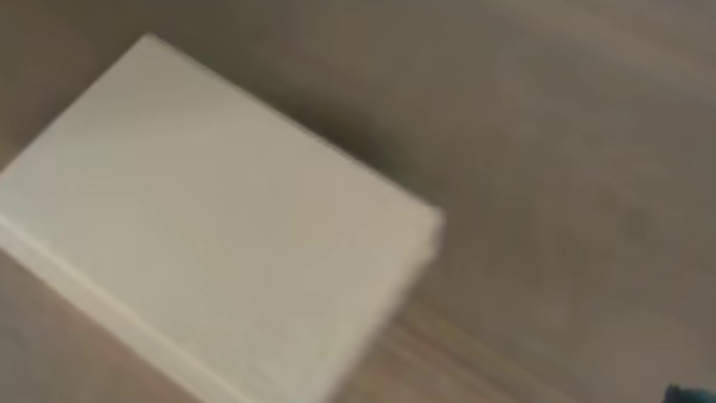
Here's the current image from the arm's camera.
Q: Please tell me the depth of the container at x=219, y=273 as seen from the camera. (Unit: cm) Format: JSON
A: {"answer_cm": 38.1}
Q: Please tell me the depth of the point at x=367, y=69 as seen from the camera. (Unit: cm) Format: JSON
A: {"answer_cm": 56.8}
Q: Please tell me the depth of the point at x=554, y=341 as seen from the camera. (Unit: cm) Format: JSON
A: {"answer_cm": 50.0}
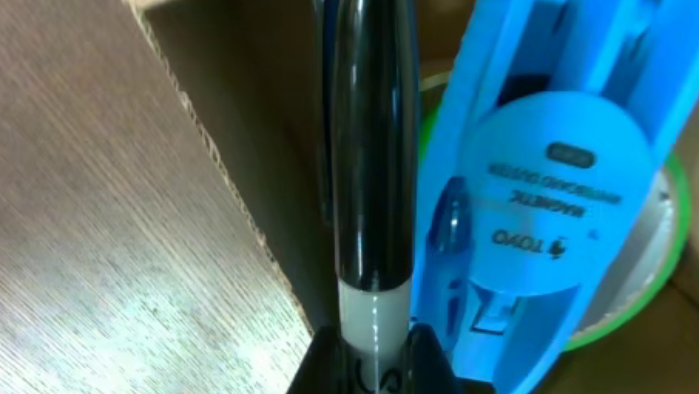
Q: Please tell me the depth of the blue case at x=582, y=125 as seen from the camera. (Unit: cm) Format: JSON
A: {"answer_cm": 11.5}
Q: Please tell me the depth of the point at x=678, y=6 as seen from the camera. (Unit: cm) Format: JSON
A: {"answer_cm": 11.0}
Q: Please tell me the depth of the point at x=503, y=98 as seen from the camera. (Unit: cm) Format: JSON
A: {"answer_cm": 11.8}
